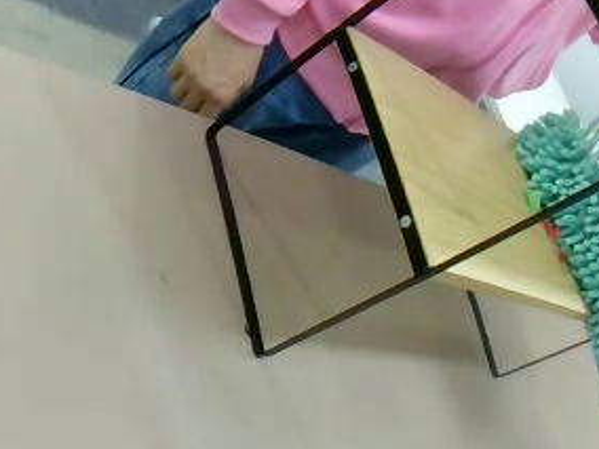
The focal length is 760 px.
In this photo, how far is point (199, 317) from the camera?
2.042 ft

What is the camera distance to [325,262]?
77.9cm

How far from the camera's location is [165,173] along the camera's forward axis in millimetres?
682

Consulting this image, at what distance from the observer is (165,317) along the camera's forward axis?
59.7 centimetres

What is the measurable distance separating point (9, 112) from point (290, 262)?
298 mm

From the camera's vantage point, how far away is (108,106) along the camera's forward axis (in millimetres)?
670

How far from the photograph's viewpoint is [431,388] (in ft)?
2.681

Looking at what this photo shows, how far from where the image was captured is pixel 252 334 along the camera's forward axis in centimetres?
64.9

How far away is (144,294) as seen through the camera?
593mm

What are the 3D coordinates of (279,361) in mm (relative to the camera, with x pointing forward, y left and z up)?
(657, 16, -119)

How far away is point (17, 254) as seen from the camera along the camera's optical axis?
0.526 m

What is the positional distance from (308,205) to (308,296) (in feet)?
0.397

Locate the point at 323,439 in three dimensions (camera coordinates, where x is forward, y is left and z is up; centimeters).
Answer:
(64.8, -2.4, -18.6)

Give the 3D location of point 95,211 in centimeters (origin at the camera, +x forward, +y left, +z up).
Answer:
(60.1, 16.3, 1.3)
